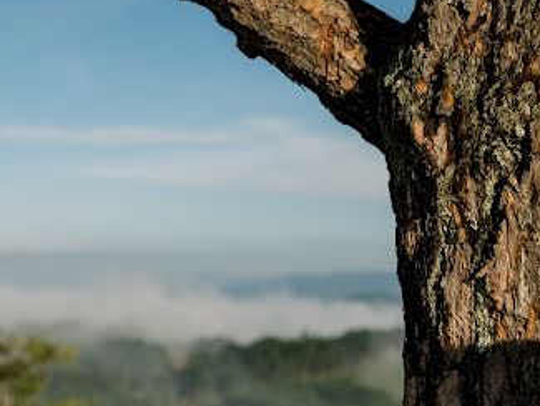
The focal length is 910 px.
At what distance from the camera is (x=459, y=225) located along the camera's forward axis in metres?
2.09

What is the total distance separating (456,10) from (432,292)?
0.66 meters

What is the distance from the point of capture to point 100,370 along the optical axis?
54.5 meters

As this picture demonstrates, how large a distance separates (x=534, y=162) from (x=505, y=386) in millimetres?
467

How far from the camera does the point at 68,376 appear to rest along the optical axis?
5281 cm

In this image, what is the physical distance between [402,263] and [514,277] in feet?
0.96

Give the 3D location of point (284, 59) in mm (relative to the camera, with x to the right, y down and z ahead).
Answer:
(35, -401, 2586)

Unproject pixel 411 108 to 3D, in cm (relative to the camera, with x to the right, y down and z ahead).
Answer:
(32, -22, 221)

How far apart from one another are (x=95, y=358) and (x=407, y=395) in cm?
5559

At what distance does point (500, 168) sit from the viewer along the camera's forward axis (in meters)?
2.07

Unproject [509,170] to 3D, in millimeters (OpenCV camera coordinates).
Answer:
(491, -71, 2059)

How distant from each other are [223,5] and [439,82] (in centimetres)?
72

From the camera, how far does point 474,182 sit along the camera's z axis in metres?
2.09

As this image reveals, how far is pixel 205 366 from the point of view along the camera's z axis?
55826 mm

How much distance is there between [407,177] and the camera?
2.24m

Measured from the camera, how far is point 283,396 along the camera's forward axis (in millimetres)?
51287

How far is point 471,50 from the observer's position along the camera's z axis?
85.5 inches
